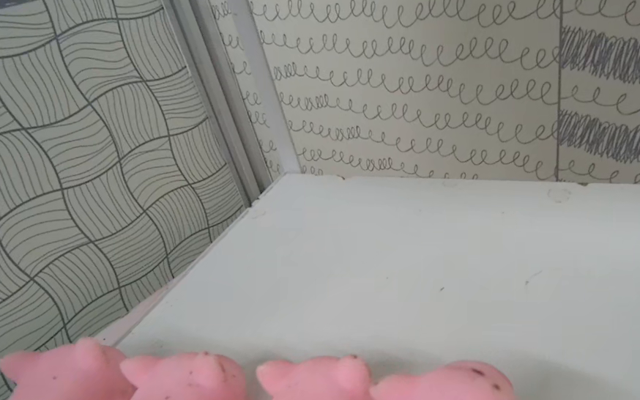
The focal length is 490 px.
The spot at (403, 291) and the spot at (630, 112): which one is nearer to the camera? -> the spot at (403, 291)
please estimate depth for the spot at (66, 391)
Give it in millimeters. -> about 162 mm
What's the depth to the spot at (499, 335)? Give it in millimeters. -> about 159 mm
If you measured straight from the spot at (88, 15) to the spot at (499, 335) with a ruler, what would you get? Give it in millimeters. -> about 502 mm
Is it the case that the spot at (88, 15) lies farther from the camera than the spot at (174, 329)? -> yes
need distance the spot at (630, 112) to the spot at (403, 291)
Give it in millimeters. -> about 240 mm
Give the depth of the spot at (563, 158) relative to the camera. Give it in millimeters. -> about 367 mm
What's the straight distance from the spot at (174, 329) over to the spot at (66, 391)? Give it in millimeters. -> about 54 mm
